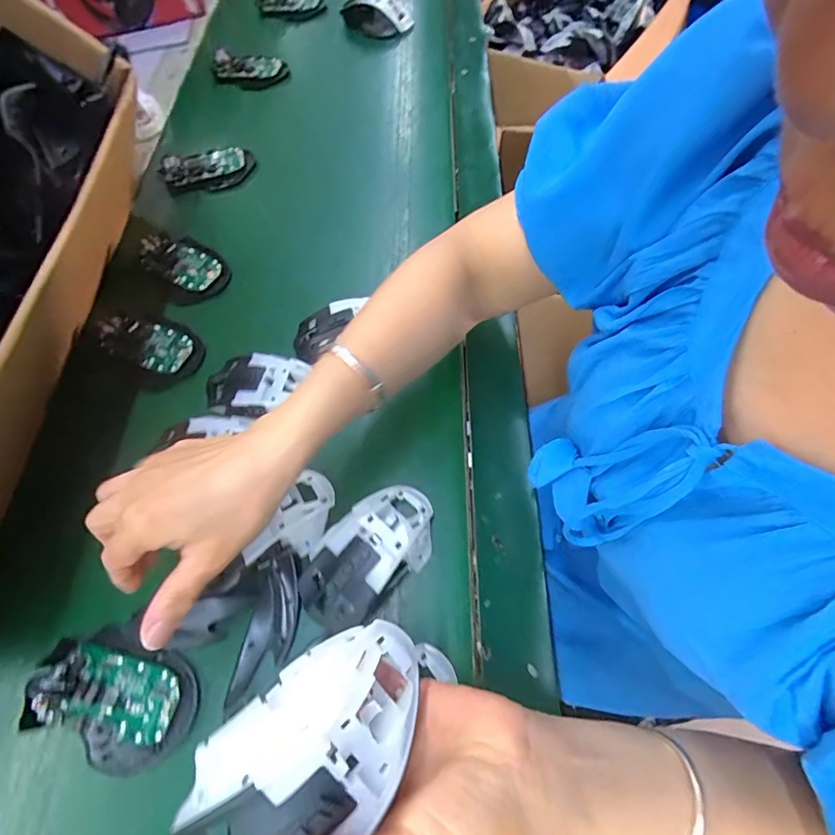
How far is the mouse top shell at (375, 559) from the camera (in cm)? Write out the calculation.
Opposite edges: (427, 497), (310, 616)
Actual size ≈ 12.3 cm
Apparent size = √((427 - 310)² + (616 - 497)²) = 167 px
Focal length ≈ 450 px
Depth = focal length × actual size / apparent size = 450 × 12.3 / 167 = 33.1 cm
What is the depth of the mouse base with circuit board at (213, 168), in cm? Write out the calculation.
Opposite edges: (161, 177), (256, 163)
Actual size ≈ 12.1 cm
Apparent size = √((256 - 161)² + (177 - 163)²) = 96 px
Depth = focal length × actual size / apparent size = 450 × 12.1 / 96 = 56.7 cm
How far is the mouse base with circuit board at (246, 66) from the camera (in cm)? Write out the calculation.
Opposite edges: (212, 64), (289, 76)
Actual size ≈ 11.9 cm
Apparent size = √((289 - 212)² + (76 - 64)²) = 78 px
Depth = focal length × actual size / apparent size = 450 × 11.9 / 78 = 68.7 cm
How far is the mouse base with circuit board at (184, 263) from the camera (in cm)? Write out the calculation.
Opposite edges: (149, 234), (219, 294)
Actual size ≈ 10.1 cm
Apparent size = √((219 - 149)² + (294 - 234)²) = 92 px
Depth = focal length × actual size / apparent size = 450 × 10.1 / 92 = 49.4 cm
